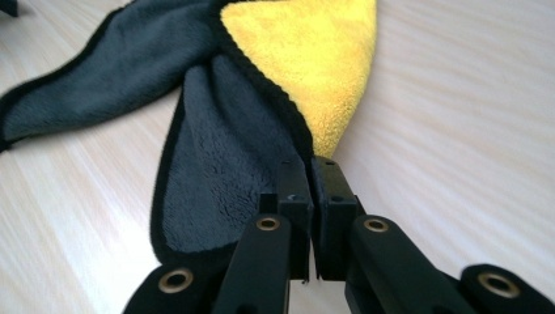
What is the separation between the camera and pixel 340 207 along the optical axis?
74 mm

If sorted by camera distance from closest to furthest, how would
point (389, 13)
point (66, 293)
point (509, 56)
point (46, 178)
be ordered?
point (66, 293)
point (46, 178)
point (509, 56)
point (389, 13)

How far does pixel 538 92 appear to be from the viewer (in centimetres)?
19.1

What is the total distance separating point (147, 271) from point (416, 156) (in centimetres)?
16.9

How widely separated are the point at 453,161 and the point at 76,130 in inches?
10.23

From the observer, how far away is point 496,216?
152 mm

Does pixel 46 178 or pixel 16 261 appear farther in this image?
pixel 46 178

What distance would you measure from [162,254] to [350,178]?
0.114 m

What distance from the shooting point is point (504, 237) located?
0.146 meters

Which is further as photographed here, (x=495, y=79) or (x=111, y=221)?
(x=495, y=79)

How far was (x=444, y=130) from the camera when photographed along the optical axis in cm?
18.3

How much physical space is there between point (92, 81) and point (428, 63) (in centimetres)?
26.4

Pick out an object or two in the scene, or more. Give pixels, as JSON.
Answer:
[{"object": "cloth", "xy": [223, 177]}]

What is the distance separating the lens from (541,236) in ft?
0.476

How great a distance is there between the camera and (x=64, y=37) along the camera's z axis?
0.901ft

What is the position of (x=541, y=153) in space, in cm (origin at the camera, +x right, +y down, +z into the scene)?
(15.7, -0.2, 16.8)

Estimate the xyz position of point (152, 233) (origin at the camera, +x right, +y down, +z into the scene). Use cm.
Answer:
(-7.1, 4.4, 16.3)

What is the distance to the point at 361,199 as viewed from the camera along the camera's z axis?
16.4cm
